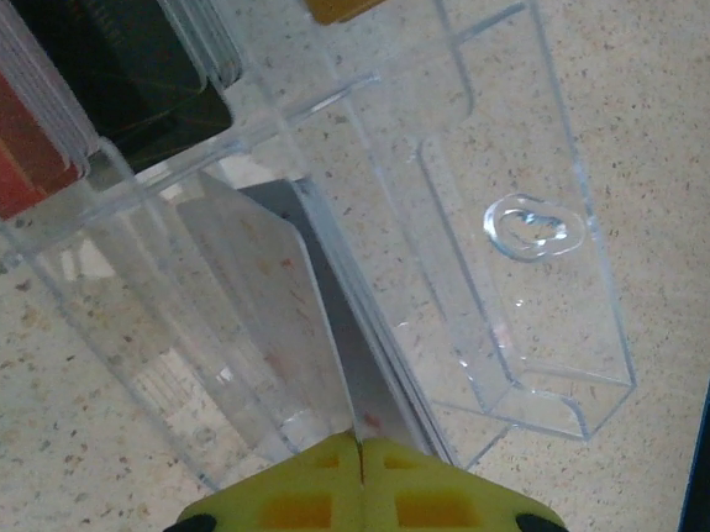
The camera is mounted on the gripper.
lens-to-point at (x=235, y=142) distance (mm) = 162
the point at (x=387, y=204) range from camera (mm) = 198
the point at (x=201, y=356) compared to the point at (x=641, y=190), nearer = point at (x=201, y=356)
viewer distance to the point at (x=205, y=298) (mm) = 160
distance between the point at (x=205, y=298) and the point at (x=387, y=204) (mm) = 82
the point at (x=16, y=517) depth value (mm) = 136
